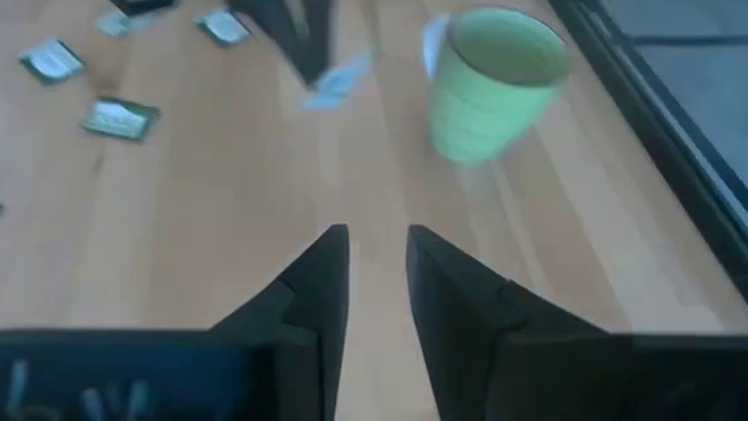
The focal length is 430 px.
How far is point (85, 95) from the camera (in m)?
0.373
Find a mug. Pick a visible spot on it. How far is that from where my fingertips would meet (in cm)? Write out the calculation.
Where the fingertips would meet: at (378, 256), depth ≈ 10.9 cm
Mug: at (492, 80), depth ≈ 27.9 cm
Forward = object depth − fingertip depth = 27.9 − 10.9 = 17.0 cm
Right of the fingertips ≈ 9.1 cm
Down from the fingertips ≈ -8.6 cm
Total distance = √(forward² + right² + down²) = √(17.0² + 9.1² + (-8.6)²) = 21.1 cm
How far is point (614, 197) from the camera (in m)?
0.361
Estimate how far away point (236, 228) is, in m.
0.312
